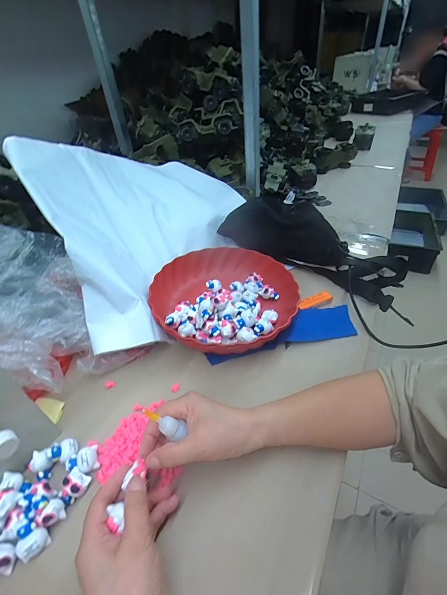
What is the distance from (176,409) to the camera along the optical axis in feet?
0.966

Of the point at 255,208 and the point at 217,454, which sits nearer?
the point at 217,454

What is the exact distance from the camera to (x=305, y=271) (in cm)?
59.1

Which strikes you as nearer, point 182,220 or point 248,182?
point 182,220

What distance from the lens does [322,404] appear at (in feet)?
1.040

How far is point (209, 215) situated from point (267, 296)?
265 millimetres

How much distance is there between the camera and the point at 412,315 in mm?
1785

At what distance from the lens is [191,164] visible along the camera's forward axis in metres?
0.824

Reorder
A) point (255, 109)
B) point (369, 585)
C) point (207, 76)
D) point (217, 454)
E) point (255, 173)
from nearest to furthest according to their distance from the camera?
point (217, 454), point (369, 585), point (255, 109), point (255, 173), point (207, 76)

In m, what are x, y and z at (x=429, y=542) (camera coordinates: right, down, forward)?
(0.169, 0.201, 0.235)

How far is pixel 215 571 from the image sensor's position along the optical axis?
10.06 inches

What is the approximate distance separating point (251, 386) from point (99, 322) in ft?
0.795

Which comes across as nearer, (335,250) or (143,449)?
(143,449)

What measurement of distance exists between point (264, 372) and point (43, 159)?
0.537m

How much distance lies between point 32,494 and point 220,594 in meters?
0.206

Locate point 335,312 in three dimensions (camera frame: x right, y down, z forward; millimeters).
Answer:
(195, 26, 496)

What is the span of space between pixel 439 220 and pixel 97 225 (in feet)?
7.779

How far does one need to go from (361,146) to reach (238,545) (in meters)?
1.508

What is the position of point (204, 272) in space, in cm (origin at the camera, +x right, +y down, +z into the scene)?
(-3.8, -4.9, 57.2)

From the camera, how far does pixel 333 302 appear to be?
0.511 metres

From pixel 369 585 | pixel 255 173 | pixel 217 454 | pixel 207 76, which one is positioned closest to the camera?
pixel 217 454

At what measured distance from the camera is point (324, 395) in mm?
327

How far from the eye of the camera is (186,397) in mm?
300
